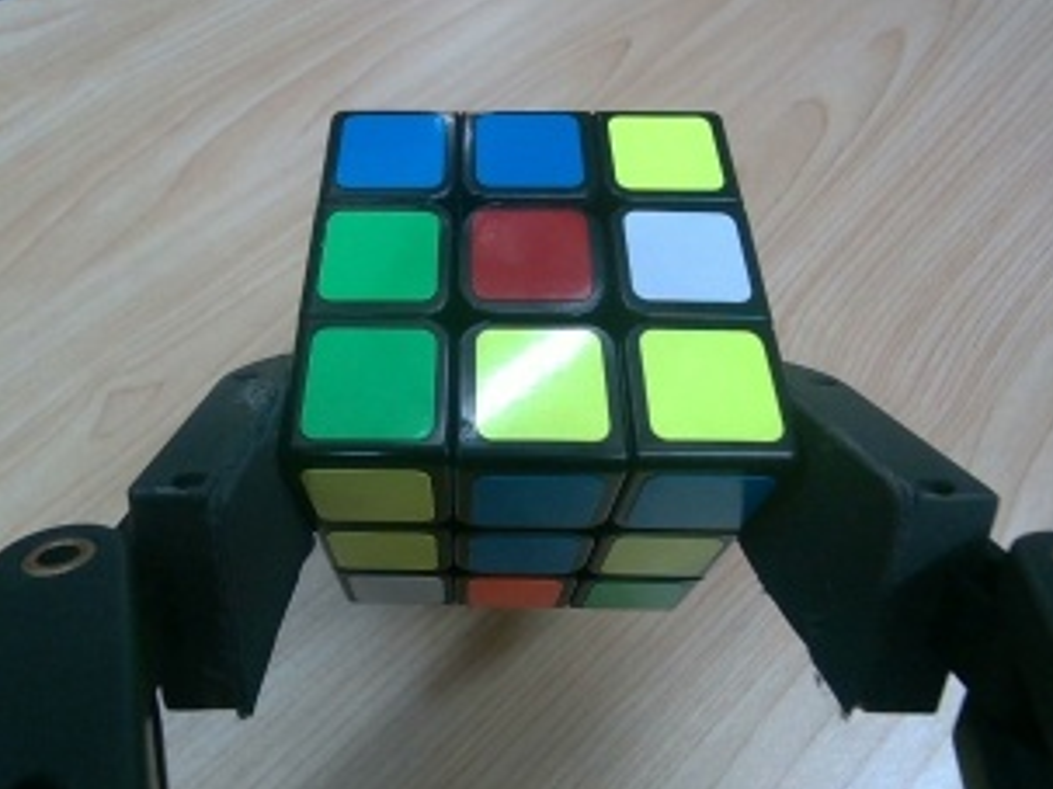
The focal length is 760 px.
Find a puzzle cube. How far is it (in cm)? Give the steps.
Location: (536, 338)
Opposite edges: (297, 359), (776, 359)
Size in pixels = 776 - 297 = 479 px
Actual size ≈ 5.6 cm
Distance = focal length × actual size / size in pixels = 760 × 5.6 / 479 = 8.9 cm
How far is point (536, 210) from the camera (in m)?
0.098
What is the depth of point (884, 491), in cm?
7.2
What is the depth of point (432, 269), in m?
0.094
